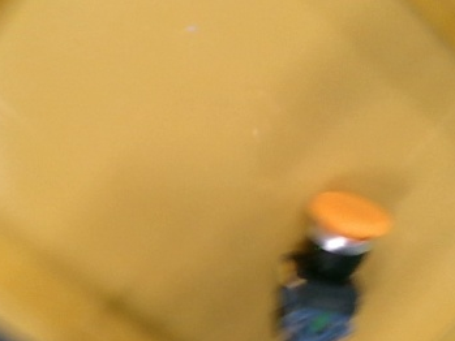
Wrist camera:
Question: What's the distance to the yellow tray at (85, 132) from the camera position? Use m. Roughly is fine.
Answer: 0.24 meters

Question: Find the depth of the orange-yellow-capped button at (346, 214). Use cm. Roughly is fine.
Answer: 24 centimeters

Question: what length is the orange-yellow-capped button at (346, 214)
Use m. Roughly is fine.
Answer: 0.04 meters

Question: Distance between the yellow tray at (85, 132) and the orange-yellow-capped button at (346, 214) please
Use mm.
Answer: 131 millimeters

